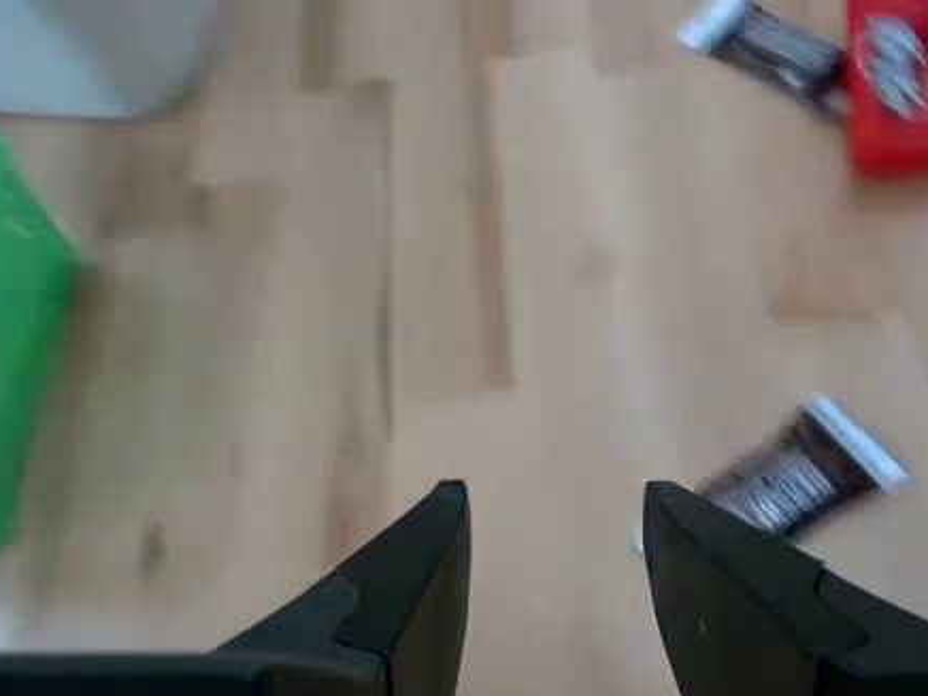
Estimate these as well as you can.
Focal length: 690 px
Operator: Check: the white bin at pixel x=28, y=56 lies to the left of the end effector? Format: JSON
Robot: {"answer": true}
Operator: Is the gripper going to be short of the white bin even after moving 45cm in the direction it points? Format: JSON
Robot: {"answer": false}
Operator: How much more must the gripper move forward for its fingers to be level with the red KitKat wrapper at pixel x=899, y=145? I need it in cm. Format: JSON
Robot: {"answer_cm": 15.3}
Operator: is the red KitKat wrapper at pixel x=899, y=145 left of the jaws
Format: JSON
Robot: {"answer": false}
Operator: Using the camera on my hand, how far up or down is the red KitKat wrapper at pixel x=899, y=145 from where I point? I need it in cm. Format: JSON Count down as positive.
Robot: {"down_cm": -5.4}
